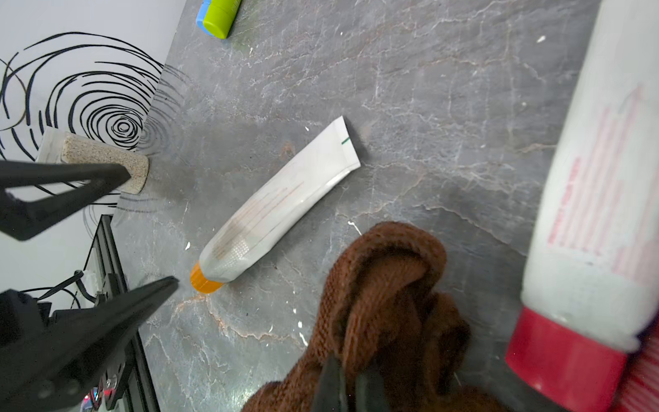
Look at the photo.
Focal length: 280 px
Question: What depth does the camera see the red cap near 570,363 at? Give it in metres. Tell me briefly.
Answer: The camera is separated from the red cap near 570,363 by 0.072 metres.

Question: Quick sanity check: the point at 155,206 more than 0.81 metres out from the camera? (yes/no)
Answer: No

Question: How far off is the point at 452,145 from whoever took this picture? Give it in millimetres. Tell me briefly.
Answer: The camera is separated from the point at 452,145 by 135 millimetres.

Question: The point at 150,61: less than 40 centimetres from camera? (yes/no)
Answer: No

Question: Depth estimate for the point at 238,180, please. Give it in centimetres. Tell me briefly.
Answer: The range from the camera to the point at 238,180 is 27.5 centimetres.

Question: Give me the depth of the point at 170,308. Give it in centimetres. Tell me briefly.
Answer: The z-distance from the camera to the point at 170,308 is 32.5 centimetres.

